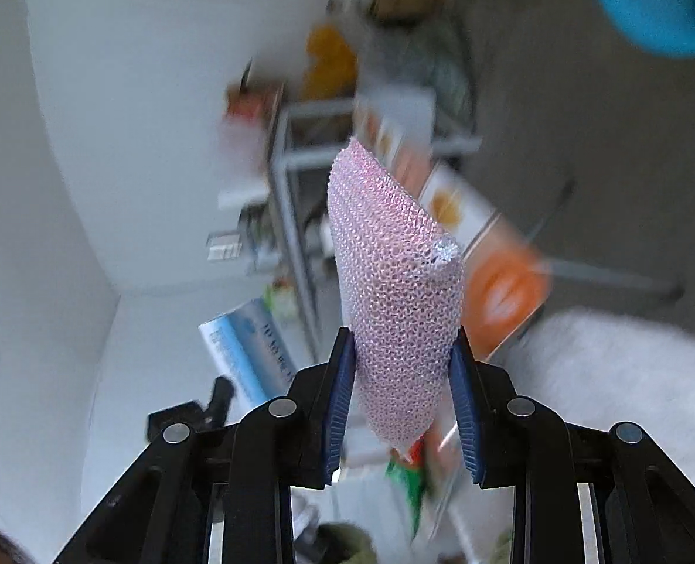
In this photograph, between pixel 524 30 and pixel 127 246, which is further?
pixel 127 246

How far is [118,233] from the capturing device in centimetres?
259.0

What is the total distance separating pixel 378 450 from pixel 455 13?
2.142 metres

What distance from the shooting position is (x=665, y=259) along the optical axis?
17.38 inches

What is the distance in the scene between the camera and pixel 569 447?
0.059 metres

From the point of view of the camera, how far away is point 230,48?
178.0 cm

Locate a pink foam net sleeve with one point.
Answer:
(395, 300)

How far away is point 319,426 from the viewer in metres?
0.080

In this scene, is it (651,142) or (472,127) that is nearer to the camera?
(651,142)

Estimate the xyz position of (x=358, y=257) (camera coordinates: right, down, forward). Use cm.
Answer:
(0.3, -0.7, 10.3)

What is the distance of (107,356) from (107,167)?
1.580 meters

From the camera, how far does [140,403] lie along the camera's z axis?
2.351 meters

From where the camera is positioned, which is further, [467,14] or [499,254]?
[467,14]

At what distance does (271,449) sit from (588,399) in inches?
10.54

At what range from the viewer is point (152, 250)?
109.10 inches

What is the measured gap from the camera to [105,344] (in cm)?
273.8

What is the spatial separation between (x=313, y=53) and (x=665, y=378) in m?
1.970

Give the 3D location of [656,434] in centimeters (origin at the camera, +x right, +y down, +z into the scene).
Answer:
(20.7, 11.5, 16.7)
